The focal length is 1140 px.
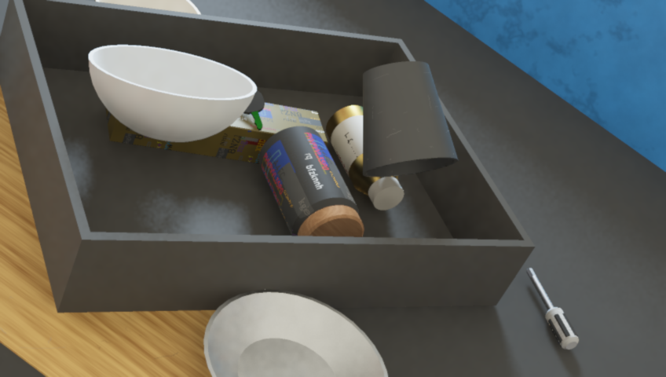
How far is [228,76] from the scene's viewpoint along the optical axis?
98.7cm

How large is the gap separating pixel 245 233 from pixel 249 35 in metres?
0.224

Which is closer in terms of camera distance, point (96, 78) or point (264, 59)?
point (96, 78)

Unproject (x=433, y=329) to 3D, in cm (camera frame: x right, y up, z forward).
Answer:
(8.5, -12.0, 96.8)

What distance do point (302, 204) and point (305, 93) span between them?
0.243 metres

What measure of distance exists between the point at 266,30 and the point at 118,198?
9.87 inches

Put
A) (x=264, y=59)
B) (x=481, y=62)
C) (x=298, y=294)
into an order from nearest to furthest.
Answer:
1. (x=298, y=294)
2. (x=264, y=59)
3. (x=481, y=62)

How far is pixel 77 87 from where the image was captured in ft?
3.375

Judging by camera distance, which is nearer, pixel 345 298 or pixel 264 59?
pixel 345 298

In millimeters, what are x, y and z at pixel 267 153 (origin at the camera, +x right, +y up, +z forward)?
(-58, 31, 999)

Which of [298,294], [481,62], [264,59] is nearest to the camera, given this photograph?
[298,294]

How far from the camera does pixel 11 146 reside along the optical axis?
3.084 ft

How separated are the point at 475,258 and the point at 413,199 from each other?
0.149m

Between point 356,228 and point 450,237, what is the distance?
150 mm

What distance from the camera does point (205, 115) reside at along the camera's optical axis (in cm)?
89.2

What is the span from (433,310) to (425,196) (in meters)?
0.153

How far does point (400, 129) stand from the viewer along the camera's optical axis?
96.8cm

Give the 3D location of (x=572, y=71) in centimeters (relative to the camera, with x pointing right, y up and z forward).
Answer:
(28.6, 14.1, 136.3)

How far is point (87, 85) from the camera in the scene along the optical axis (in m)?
1.037

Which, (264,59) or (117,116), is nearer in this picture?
(117,116)

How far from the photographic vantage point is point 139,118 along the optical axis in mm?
891

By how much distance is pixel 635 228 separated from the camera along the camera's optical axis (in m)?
1.218

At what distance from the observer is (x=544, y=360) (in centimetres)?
99.2
